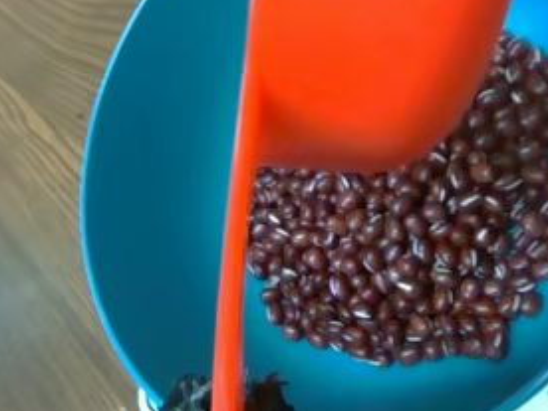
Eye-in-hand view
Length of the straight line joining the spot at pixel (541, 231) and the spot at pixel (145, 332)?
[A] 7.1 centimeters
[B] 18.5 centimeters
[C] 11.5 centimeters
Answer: [C]
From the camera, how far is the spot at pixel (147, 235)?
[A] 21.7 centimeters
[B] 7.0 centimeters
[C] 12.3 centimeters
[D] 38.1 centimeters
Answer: [A]
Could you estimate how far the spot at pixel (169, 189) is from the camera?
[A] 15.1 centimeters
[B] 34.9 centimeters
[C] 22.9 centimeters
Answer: [C]
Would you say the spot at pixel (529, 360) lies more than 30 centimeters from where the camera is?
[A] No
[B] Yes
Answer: [A]
